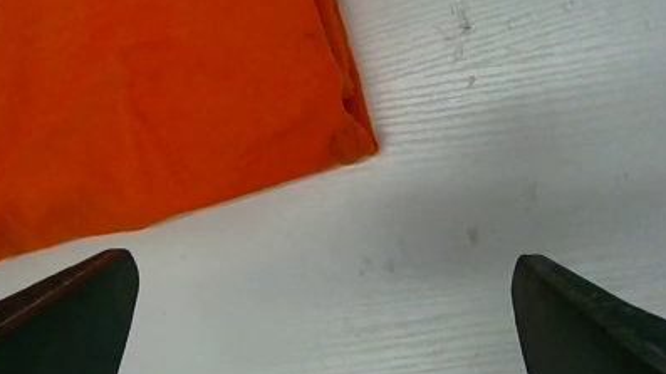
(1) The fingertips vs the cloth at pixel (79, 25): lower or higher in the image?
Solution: lower
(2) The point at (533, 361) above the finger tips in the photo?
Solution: no
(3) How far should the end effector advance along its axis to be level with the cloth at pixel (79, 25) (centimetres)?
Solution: around 15.5cm
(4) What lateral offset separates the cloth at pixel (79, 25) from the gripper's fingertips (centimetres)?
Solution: left by 11.3cm
